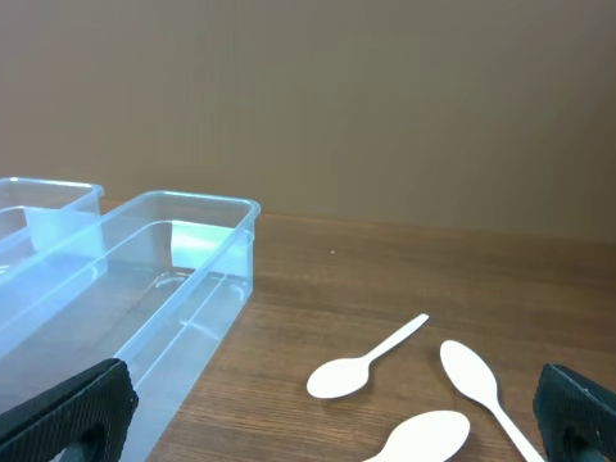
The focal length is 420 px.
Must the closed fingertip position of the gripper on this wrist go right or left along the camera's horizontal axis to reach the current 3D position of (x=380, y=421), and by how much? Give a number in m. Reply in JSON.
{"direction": "right", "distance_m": 0.049}

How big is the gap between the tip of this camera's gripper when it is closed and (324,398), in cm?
25.2

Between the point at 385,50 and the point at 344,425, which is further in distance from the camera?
the point at 385,50

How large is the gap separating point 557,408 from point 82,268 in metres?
0.39

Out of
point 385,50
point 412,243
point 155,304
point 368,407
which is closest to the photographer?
point 368,407

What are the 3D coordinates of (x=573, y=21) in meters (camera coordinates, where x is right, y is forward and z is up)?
(0.316, 0.471, 0.250)

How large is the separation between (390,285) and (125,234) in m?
0.29

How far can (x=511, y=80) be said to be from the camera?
0.51 metres

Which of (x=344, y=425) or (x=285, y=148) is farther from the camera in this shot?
(x=285, y=148)

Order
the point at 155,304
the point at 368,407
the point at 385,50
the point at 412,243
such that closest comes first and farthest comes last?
the point at 368,407 < the point at 155,304 < the point at 385,50 < the point at 412,243

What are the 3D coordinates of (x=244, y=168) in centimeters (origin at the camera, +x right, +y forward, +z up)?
(-9.4, 63.3, 9.4)

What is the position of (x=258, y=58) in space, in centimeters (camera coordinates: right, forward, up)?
(-6.4, 55.7, 23.0)

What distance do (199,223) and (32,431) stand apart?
1.299ft

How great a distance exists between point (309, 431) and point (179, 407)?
101 millimetres

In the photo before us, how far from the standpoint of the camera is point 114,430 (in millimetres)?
90

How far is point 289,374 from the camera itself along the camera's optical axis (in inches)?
13.78

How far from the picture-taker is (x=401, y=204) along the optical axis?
0.61 m

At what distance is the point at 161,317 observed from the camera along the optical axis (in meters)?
0.25

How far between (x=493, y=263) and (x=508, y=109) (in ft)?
0.67

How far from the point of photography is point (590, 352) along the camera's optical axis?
1.225ft

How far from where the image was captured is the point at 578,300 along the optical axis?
1.474 ft

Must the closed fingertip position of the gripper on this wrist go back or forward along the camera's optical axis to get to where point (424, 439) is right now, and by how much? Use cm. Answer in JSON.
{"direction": "forward", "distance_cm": 19.0}

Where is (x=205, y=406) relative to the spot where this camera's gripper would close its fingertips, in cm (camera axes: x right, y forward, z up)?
(-8.2, 22.5, -9.8)

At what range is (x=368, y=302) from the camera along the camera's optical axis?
446 mm

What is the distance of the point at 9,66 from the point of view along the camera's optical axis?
2.048 feet

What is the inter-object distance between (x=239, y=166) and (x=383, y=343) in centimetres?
36.4

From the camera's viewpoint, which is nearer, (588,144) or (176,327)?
(176,327)
